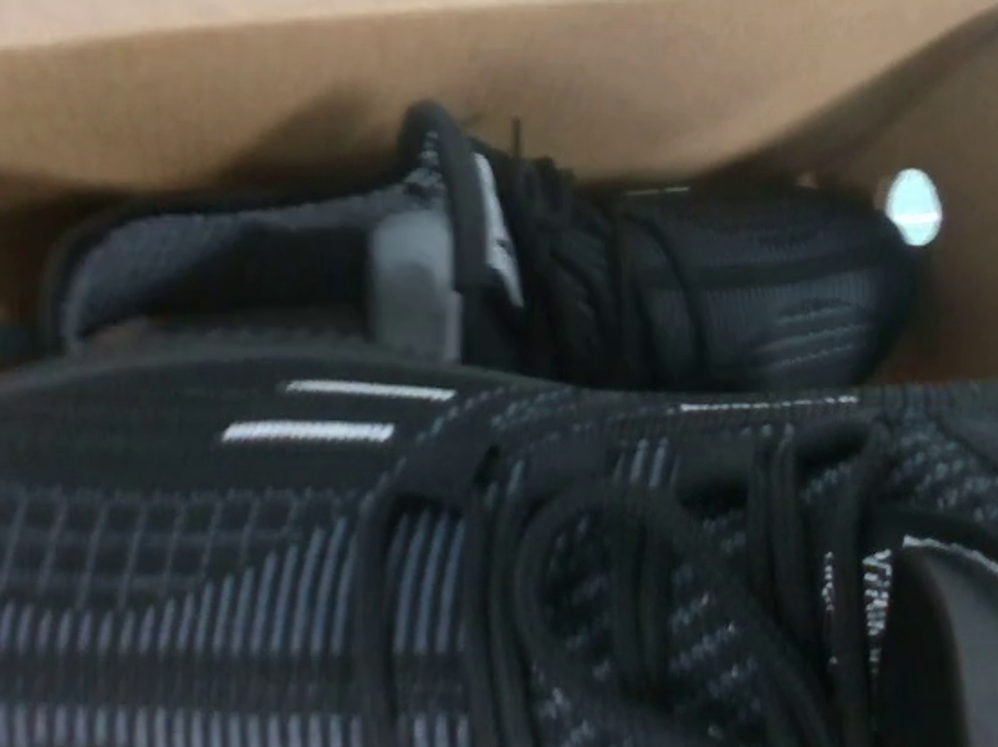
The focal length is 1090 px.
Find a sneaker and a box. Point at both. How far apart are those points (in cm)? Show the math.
Sneaker: pixel (473, 258), depth ≈ 20.9 cm
Box: pixel (188, 69), depth ≈ 22.0 cm
Gap across the image ≈ 7.0 cm
Depth gap = 22.0 − 20.9 = 1.1 cm
Total distance = √(gap across the image² + depth gap²) = √(7.0² + 1.1²) = 7.1 cm
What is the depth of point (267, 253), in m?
0.267
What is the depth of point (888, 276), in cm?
31.1
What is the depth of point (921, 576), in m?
0.106
